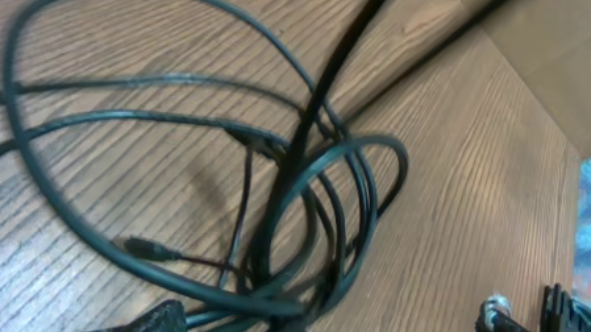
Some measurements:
Please report the distance between the lens and the spot at pixel (539,145). (Unit: cm)
Answer: 71 cm or so.
State how much farther from the camera the spot at pixel (449,294) is than the spot at pixel (40,11). (Unit: cm)
Answer: 11 cm.
Could you estimate how far the spot at pixel (54,36) is from the camera? (Unit: cm)
Answer: Roughly 31 cm from the viewpoint.
